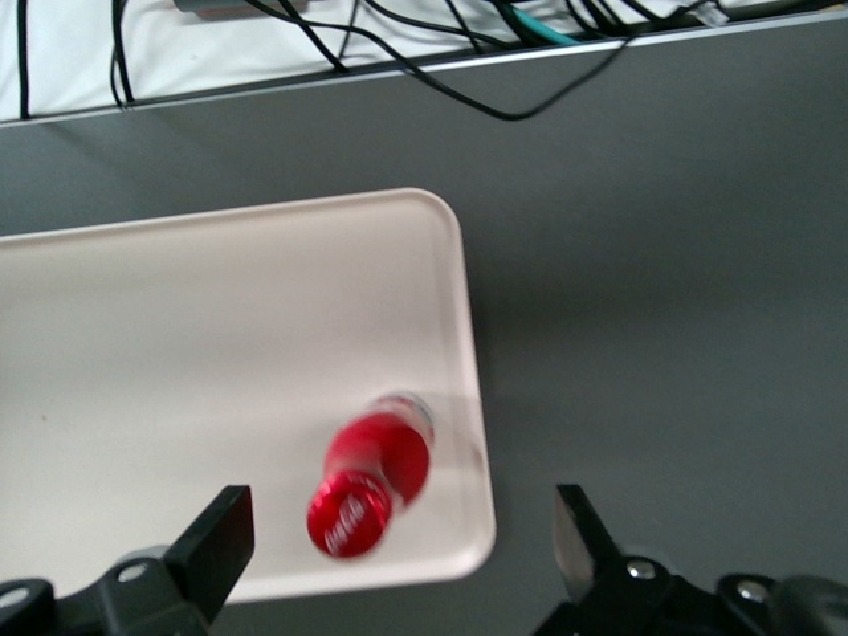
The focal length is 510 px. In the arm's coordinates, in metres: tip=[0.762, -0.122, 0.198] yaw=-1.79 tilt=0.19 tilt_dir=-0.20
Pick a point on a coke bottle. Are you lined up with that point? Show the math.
Coke bottle: pixel (370, 482)
Spot straight below the gripper: (411, 443)
Offset right in the image ≈ -0.011 m
Offset up in the image ≈ -0.001 m
Image right, in the arm's axes = (cos(yaw), sin(yaw)) = (cos(-1.79), sin(-1.79)) = (-0.217, -0.976)
Image up, in the arm's axes = (-sin(yaw), cos(yaw)) = (0.976, -0.217)
Move = offset right × image right + offset up × image up = -0.011 × (-0.217, -0.976) + (-0.001) × (0.976, -0.217) = (0.001, 0.011) m
Goal = tip + move = (0.762, -0.122) + (0.001, 0.011) = (0.763, -0.111) m
Length of the move = √(0.001² + 0.011²) = 0.011 m
Lined up (within 0.02 m)? 0.011 < 0.02, so yes
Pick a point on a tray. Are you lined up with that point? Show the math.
Tray: pixel (200, 345)
Spot straight below the gripper: (411, 443)
Offset right in the image ≈ -0.154 m
Offset up in the image ≈ 0.050 m
Image right, in the arm's axes = (cos(yaw), sin(yaw)) = (cos(-1.79), sin(-1.79)) = (-0.217, -0.976)
Image up, in the arm's axes = (-sin(yaw), cos(yaw)) = (0.976, -0.217)
Move = offset right × image right + offset up × image up = -0.154 × (-0.217, -0.976) + 0.050 × (0.976, -0.217) = (0.082, 0.139) m
Goal = tip + move = (0.762, -0.122) + (0.082, 0.139) = (0.844, 0.017) m
Length of the move = √(0.082² + 0.139²) = 0.161 m
Lined up (within 0.02 m)? 0.161 ≥ 0.02, so no
